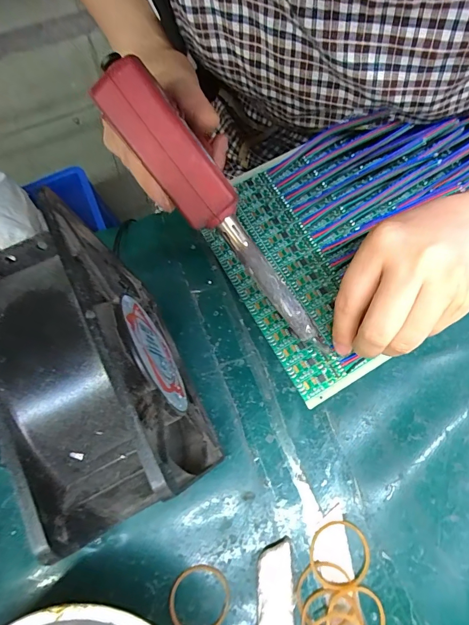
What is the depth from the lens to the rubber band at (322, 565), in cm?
20.4
